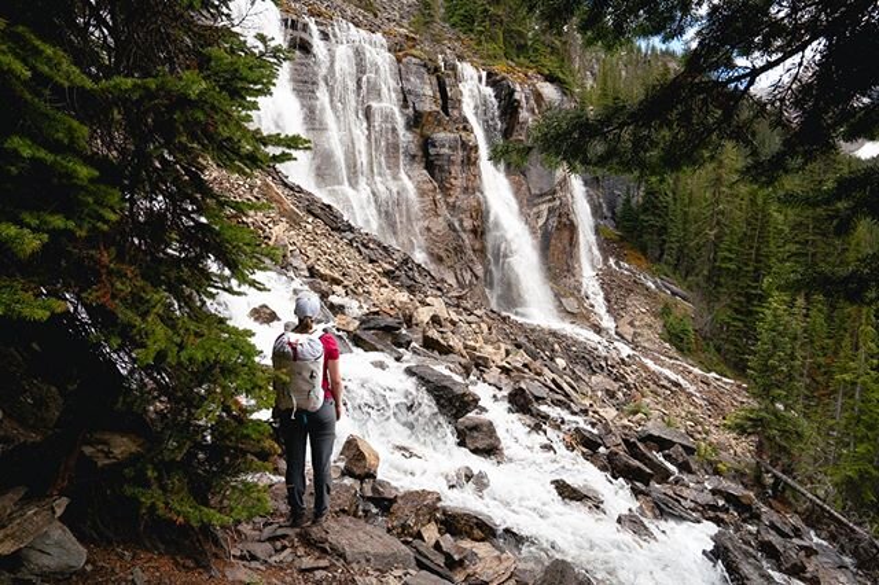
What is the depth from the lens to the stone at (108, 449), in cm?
319.7
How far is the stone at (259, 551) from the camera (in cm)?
441.4
